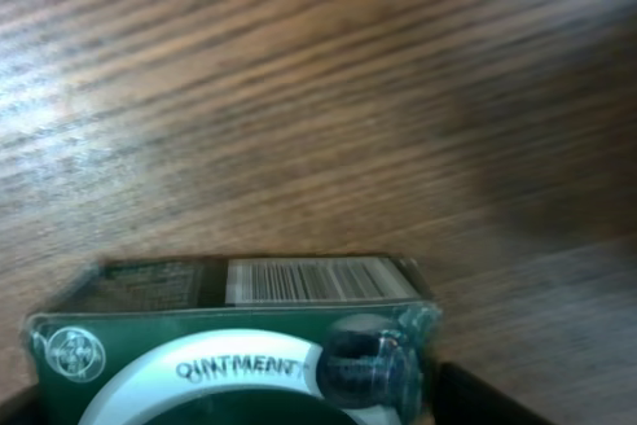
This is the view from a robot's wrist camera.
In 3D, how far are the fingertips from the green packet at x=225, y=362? Roughly 33 mm.
